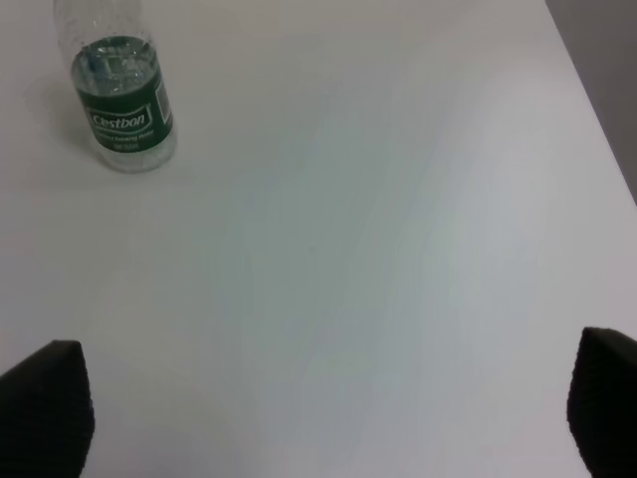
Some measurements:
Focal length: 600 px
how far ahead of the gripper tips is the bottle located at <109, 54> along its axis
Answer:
approx. 283mm
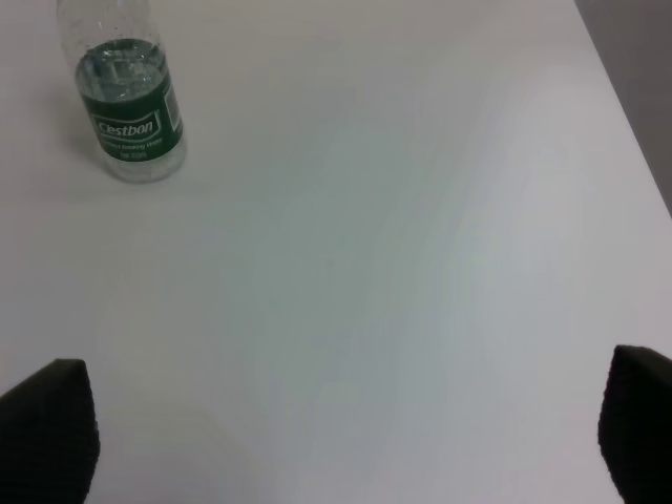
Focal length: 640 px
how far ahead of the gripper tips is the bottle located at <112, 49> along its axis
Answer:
approx. 282mm
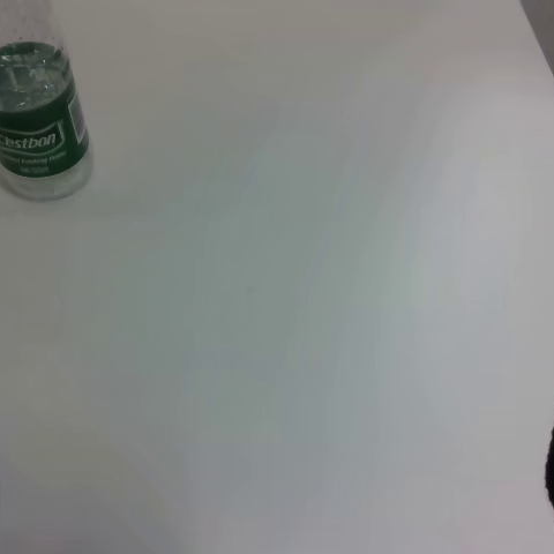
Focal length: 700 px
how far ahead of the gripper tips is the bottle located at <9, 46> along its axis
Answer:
approx. 282mm
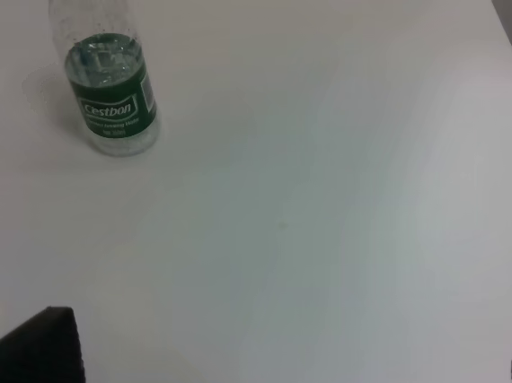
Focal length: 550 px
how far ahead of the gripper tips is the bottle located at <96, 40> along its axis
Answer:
approx. 282mm
